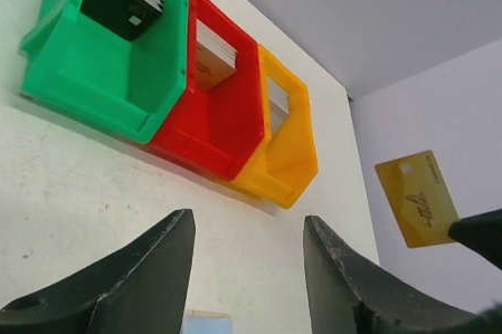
(1) What is the length of the gold card near (417,197) at its widest or tallest, whichever is longer?
Solution: That's around 7.9 centimeters.
(2) Estimate depth: the gold card near (417,197).
Solution: It's 36.8 centimeters away.
(3) How wide is the gold card near (417,197), so I know how far to open the claw?
Solution: Close to 5.0 centimeters.
